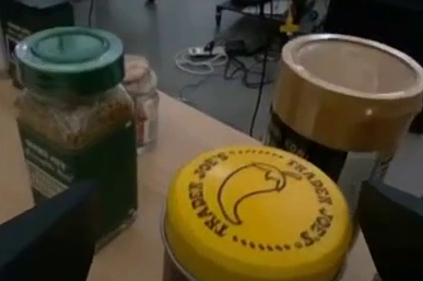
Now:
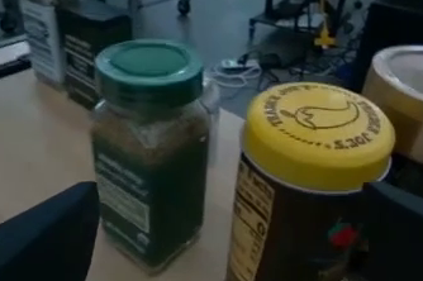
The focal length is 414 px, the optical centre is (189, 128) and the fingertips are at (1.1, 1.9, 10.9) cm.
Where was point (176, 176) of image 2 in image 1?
[102, 161]
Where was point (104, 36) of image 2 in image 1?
[44, 23]
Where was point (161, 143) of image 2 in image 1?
[82, 129]
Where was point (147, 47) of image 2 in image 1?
[69, 34]
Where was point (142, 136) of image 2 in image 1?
[64, 121]
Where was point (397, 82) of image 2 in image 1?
[300, 70]
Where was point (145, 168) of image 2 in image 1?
[67, 154]
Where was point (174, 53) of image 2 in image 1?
[94, 41]
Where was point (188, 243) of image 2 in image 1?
[122, 227]
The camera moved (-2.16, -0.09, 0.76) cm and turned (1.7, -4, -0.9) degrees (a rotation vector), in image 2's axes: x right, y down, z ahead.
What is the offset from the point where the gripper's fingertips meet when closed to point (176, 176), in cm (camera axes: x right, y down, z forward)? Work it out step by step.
Match in image 1: (102, 161)
Lens distortion: small
Without the rotation = (102, 161) rotated by (-1.7, 4, 0.9) degrees = (131, 172)
Disparity in x = 131 - 176 = -45 px
Pixels from centre = 131 - 189 = -58 px
Depth = (focal length * move right - pixels from centre * move ahead) / disparity = (414 * (-2.16) - (-58) * 0.76) / (-45) = (-894.24 - (-44.08)) / (-45) = -850.16 / (-45) = 18.9 cm
Right of the camera = (x - centre x) * depth / focal length = (176 - 189) * 18.9 / 414 = -0.6 cm
Down from the camera = (y - centre y) * depth / focal length = (176 - 128) * 18.9 / 414 = 2.2 cm
From the fingertips = (right, down, depth) - fingertips = (-0.6, 2.2, 18.9) - (1.1, 1.9, 10.9) = (-1.7, 0.3, 8.0) cm
Would the fingertips close on that exact spot? no
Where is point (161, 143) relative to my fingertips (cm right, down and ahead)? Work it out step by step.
Match in image 1: (82, 129)
Lens distortion: small
Without the rotation = (82, 129) rotated by (-1.7, 4, 0.9) degrees = (112, 140)
Disparity in x = 112 - 161 = -49 px
Pixels from centre = 112 - 189 = -77 px
Depth = (focal length * move right - pixels from centre * move ahead) / disparity = (414 * (-2.16) - (-77) * 0.76) / (-49) = (-894.24 - (-58.52)) / (-49) = -835.72 / (-49) = 17.1 cm
Right of the camera = (x - centre x) * depth / focal length = (161 - 189) * 17.1 / 414 = -1.2 cm
Down from the camera = (y - centre y) * depth / focal length = (143 - 128) * 17.1 / 414 = 0.6 cm
From the fingertips = (right, down, depth) - fingertips = (-1.2, 0.6, 17.1) - (1.1, 1.9, 10.9) = (-2.3, -1.3, 6.2) cm
Would the fingertips close on that exact spot? no
